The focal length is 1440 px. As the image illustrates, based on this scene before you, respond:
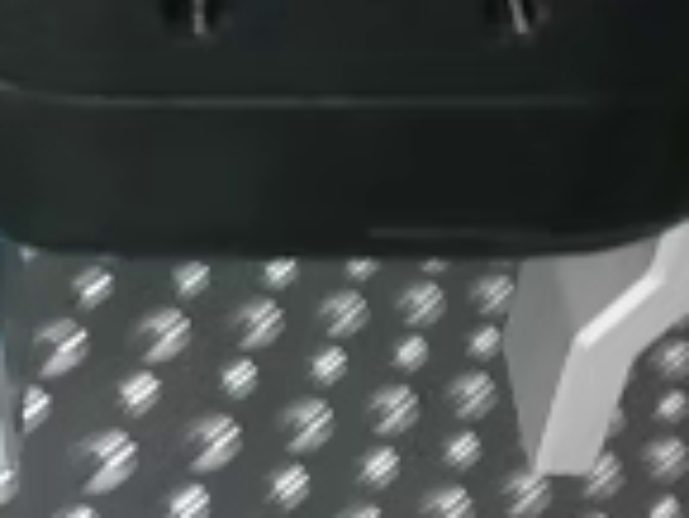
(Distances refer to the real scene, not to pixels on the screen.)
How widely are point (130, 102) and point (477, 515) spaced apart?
0.17 meters

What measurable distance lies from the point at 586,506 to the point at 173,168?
187mm

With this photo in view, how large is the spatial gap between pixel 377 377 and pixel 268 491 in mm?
38

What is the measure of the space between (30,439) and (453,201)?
0.12m

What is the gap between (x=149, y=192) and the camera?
0.09 metres

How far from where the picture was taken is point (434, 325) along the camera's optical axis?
0.27 meters

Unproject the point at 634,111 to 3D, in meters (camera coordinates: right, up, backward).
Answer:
(0.017, 0.008, -0.087)

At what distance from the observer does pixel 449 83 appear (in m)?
0.09

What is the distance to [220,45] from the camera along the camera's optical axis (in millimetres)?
81

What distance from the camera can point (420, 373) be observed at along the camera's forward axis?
0.26 meters

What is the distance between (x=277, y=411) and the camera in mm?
233

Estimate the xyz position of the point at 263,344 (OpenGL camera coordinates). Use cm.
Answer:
(-1.3, -1.4, -24.1)

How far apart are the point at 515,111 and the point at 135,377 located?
0.14 metres

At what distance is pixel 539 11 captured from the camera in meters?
0.08

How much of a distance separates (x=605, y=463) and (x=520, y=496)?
25 mm

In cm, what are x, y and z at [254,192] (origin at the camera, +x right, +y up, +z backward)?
(-0.6, 0.4, -9.0)

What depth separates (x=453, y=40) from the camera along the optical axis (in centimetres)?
8.2

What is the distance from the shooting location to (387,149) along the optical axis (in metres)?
0.09
